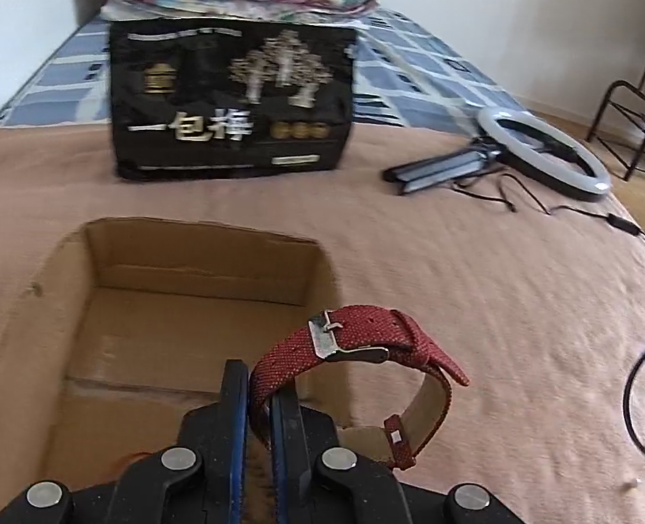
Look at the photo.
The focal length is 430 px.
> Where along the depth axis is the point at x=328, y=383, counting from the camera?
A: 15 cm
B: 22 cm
B
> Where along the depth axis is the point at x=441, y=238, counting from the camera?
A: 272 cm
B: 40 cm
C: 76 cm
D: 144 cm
B
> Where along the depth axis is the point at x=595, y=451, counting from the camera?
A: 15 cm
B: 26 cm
B
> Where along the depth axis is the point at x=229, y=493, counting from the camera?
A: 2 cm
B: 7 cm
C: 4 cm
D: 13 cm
B
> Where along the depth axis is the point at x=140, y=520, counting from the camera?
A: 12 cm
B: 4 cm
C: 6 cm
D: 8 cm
C
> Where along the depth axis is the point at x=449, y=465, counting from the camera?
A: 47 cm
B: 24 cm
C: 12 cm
B
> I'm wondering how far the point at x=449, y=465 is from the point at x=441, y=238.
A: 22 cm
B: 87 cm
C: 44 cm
A
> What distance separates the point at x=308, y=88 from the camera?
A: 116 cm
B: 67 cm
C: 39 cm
C
